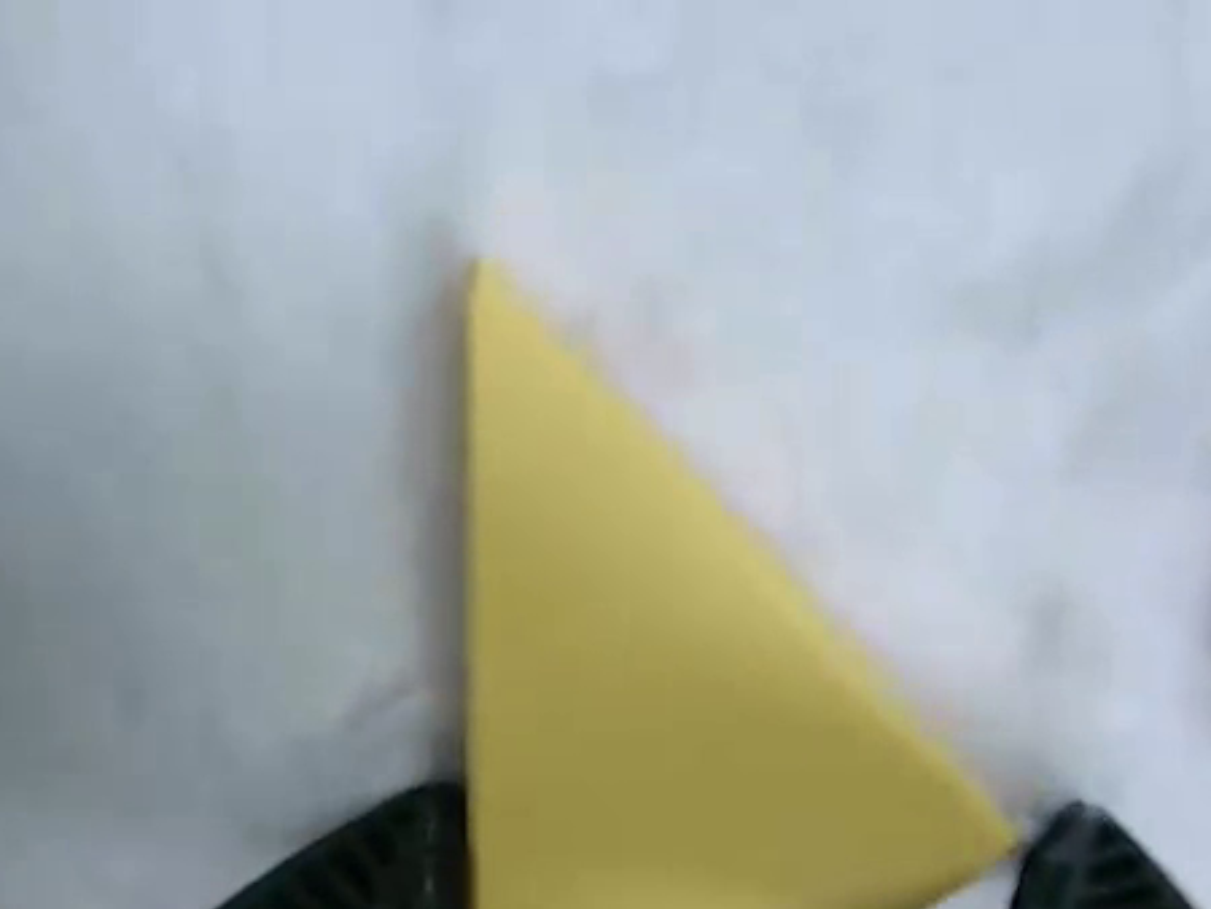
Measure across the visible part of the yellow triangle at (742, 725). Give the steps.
True span ≈ 3.9 cm
Edges: (471, 729), (910, 723)
Apparent span = √((910 − 471)² + (729 − 723)²) = 439 px
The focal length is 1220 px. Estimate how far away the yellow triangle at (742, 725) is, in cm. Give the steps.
Distance = focal length × true span ÷ apparent span = 1220 × 3.9 ÷ 439 = 10.8 cm
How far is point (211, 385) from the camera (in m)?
0.10
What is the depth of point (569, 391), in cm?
9.7
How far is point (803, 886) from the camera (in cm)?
11.5
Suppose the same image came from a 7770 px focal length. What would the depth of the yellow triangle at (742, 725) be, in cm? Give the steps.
Distance = focal length × true span ÷ apparent span = 7770 × 3.9 ÷ 439 = 69.0 cm
